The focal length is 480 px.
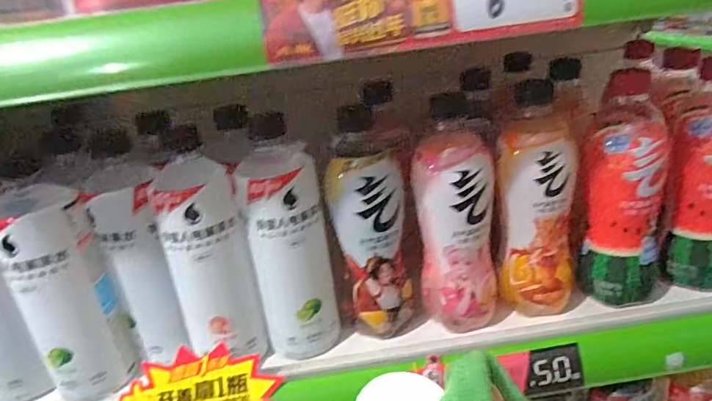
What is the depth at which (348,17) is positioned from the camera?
285 millimetres

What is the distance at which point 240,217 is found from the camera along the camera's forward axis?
399 millimetres

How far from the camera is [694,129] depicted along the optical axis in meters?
0.407

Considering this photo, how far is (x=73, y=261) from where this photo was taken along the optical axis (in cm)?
38.3

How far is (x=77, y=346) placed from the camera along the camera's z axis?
0.400m

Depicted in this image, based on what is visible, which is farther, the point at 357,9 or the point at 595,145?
the point at 595,145

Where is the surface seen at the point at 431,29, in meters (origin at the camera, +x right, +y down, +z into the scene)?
(0.046, -0.103, 0.289)

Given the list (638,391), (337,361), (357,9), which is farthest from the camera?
(638,391)

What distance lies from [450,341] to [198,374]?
0.221 metres

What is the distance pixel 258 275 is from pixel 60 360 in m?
0.176

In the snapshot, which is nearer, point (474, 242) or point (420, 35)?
point (420, 35)

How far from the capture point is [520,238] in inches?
16.71

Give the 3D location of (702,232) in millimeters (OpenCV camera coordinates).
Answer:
(311, 29, 430)

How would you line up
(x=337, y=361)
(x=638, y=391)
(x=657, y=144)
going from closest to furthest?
(x=657, y=144) → (x=337, y=361) → (x=638, y=391)

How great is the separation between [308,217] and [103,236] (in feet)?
0.558

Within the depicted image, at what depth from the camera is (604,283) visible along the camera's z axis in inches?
17.16

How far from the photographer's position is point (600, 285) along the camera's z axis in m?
0.438

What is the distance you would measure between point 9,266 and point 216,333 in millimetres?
164

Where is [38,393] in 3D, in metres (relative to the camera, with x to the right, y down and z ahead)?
(-0.274, 0.166, 0.414)

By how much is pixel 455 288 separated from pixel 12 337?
377 millimetres

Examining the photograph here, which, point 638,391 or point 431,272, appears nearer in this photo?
point 431,272

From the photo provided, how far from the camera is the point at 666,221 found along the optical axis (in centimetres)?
44.6

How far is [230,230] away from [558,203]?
0.900 ft
